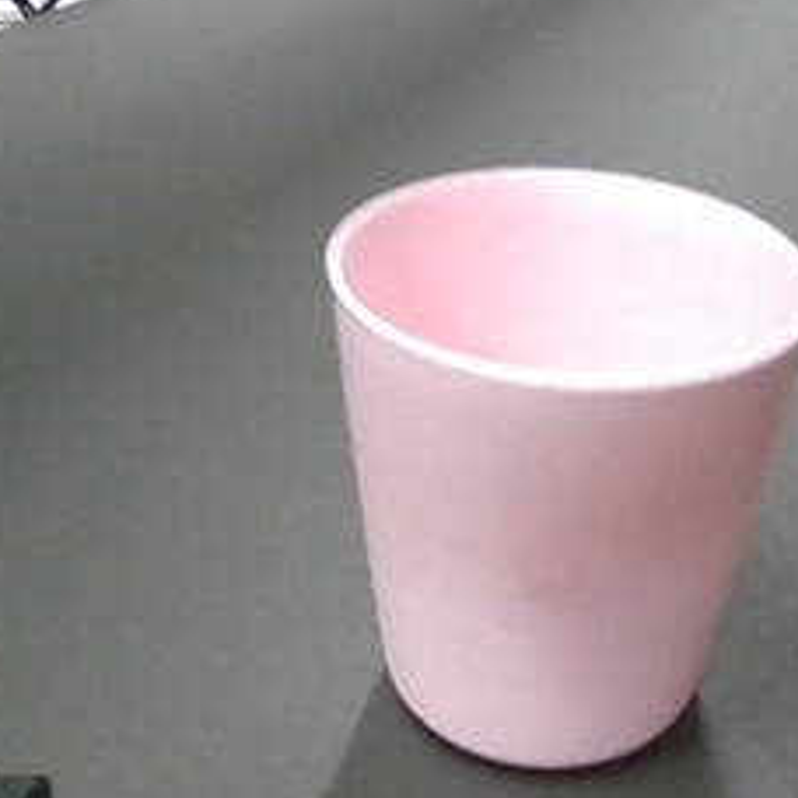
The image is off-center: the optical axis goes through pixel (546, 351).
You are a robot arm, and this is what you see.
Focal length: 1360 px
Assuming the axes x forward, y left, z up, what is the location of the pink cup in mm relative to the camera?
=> (250, -5, 1)
